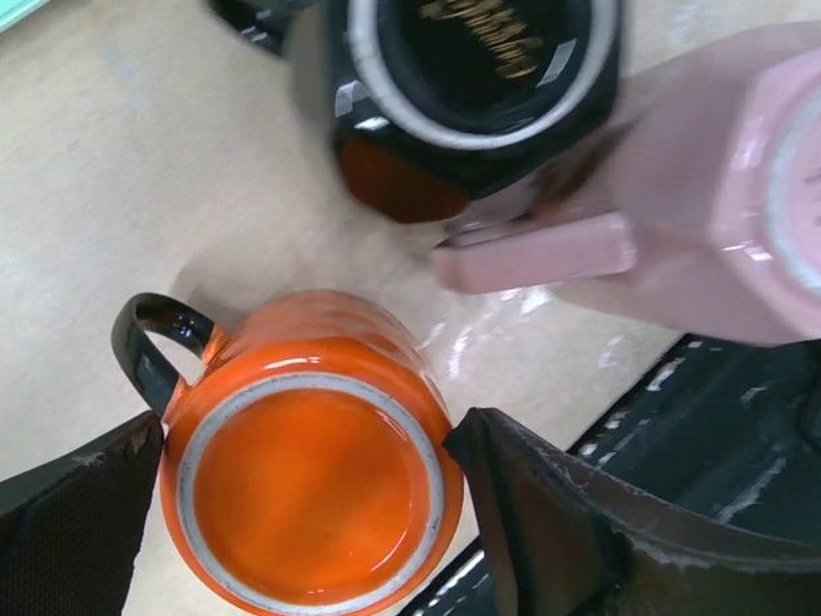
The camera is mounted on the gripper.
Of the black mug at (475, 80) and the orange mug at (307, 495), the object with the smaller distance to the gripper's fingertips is the orange mug.
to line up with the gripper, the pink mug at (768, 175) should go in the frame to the left.
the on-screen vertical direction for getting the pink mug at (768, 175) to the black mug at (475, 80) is up
